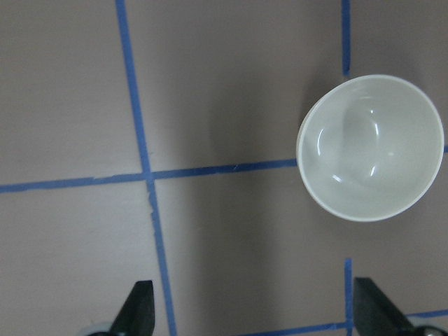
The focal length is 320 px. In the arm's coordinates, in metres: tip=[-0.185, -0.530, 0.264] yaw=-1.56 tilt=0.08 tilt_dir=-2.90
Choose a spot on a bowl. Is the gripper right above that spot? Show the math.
Bowl: pixel (371, 140)
Spot straight below the gripper: (233, 179)
Error right in the image: about 0.162 m
Error up in the image: about 0.042 m
Image right, in the arm's axes = (cos(yaw), sin(yaw)) = (cos(-1.56), sin(-1.56)) = (0.011, -1.000)
Image up, in the arm's axes = (-sin(yaw), cos(yaw)) = (1.000, 0.011)
Move = error right * image right + error up * image up = 0.162 * (0.011, -1.000) + 0.042 * (1.000, 0.011) = (0.044, -0.162) m
Goal = tip + move = (-0.185, -0.530) + (0.044, -0.162) = (-0.141, -0.692) m
Distance to move = sqrt(0.044^2 + (-0.162)^2) = 0.168 m
Lined up (within 0.02 m)? 0.168 >= 0.02, so no
